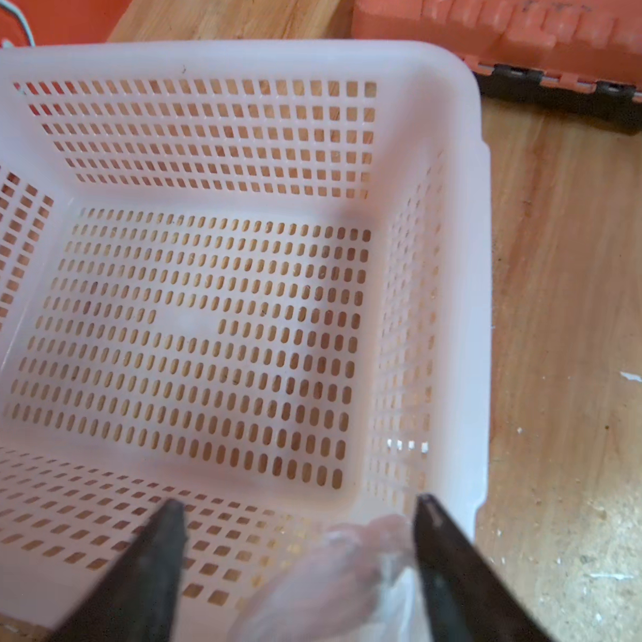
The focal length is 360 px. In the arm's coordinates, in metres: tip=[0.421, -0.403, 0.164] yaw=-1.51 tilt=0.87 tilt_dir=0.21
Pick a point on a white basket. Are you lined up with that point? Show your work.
White basket: pixel (142, 286)
Where the gripper would land if it went straight down: (338, 487)
Offset right in the picture ~ -0.147 m
Offset up in the picture ~ 0.134 m
Picture right, in the arm's axes = (cos(yaw), sin(yaw)) = (cos(-1.51), sin(-1.51)) = (0.061, -0.998)
Picture up, in the arm's axes = (-sin(yaw), cos(yaw)) = (0.998, 0.061)
Move = offset right * picture right + offset up * picture up = -0.147 * (0.061, -0.998) + 0.134 * (0.998, 0.061) = (0.125, 0.155) m
New position = tip + move = (0.421, -0.403) + (0.125, 0.155) = (0.546, -0.248) m
Length of the move = sqrt(0.125**2 + 0.155**2) = 0.199 m
Lined up (within 0.02 m)? 0.199 >= 0.02, so no
